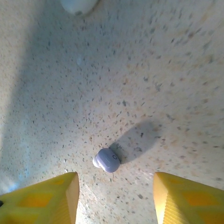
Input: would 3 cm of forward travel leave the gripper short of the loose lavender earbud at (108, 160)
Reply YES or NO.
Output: YES
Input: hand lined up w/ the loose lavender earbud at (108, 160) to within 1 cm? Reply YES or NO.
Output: NO
